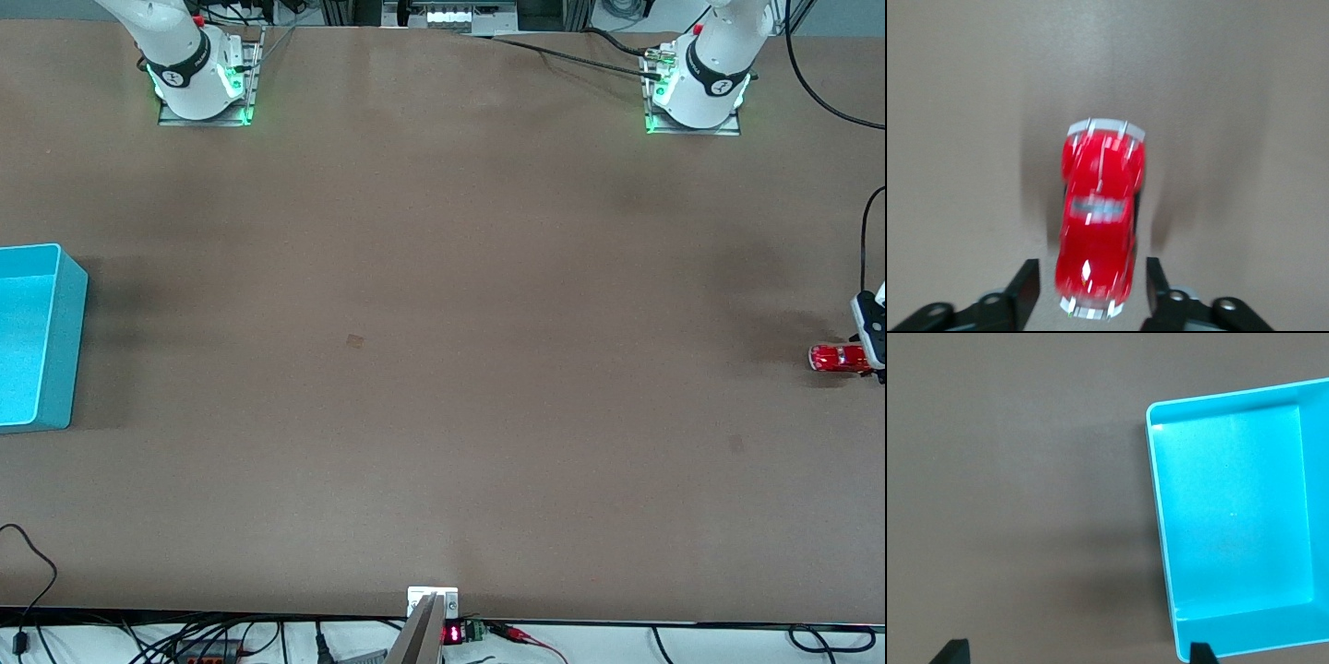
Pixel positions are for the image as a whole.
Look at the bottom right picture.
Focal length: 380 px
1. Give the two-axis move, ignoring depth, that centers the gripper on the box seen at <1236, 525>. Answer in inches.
right: 8.0 / up: 0.0
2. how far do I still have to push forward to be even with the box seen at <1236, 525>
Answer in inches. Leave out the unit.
15.1
